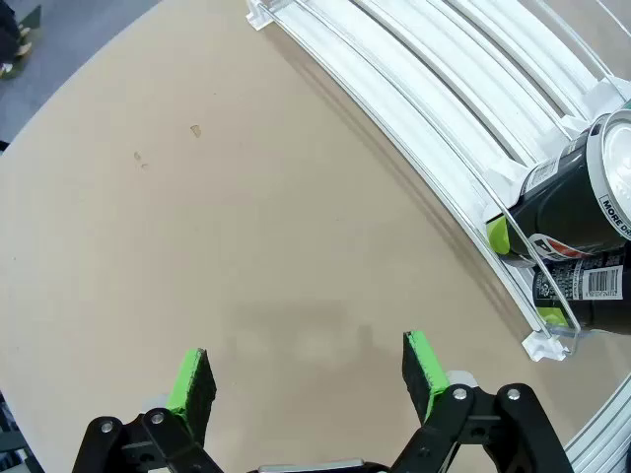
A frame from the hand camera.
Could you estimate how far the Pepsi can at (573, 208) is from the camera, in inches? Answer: 4.9 in
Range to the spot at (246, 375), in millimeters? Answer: 249 mm
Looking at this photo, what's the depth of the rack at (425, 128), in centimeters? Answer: 25.2 cm
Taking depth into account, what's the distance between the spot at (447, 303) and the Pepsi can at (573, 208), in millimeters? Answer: 131 mm
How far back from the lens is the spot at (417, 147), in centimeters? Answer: 25.0 cm
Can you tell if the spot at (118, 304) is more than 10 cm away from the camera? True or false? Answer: true
